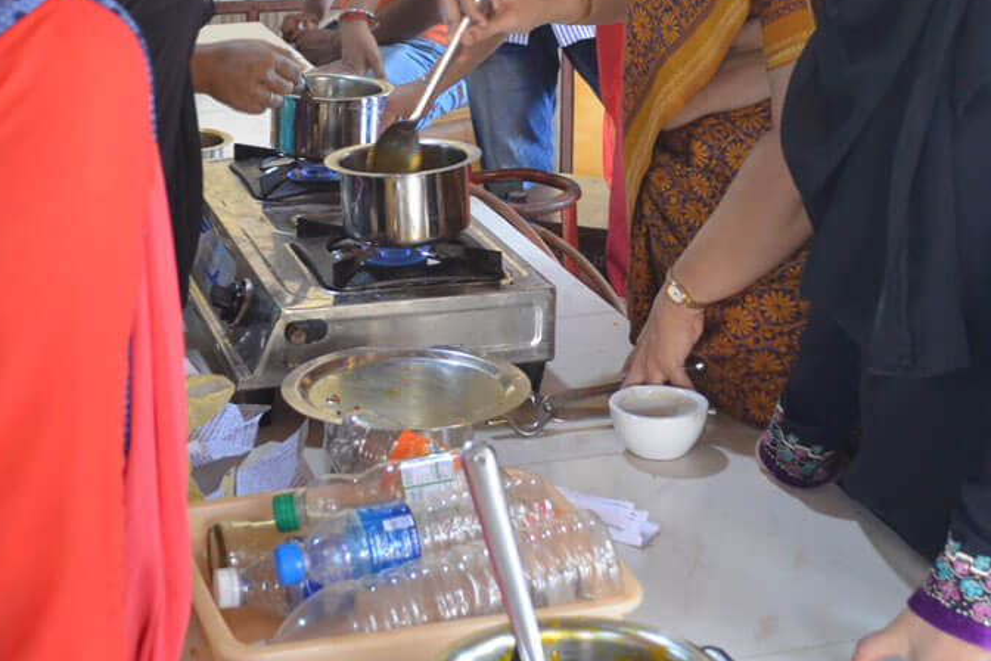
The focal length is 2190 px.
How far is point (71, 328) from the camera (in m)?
1.309
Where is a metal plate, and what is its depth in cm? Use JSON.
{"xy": [407, 387], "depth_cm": 217.9}
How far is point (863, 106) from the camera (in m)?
1.917
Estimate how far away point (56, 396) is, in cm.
130.5
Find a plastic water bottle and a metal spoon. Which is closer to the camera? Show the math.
Plastic water bottle: pixel (459, 587), depth: about 179.5 cm
Metal spoon: pixel (524, 615), depth: about 153.9 cm
Comparison: 153.9 < 179.5
Closer: metal spoon
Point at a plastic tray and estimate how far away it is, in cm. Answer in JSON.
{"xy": [329, 655], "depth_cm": 171.5}
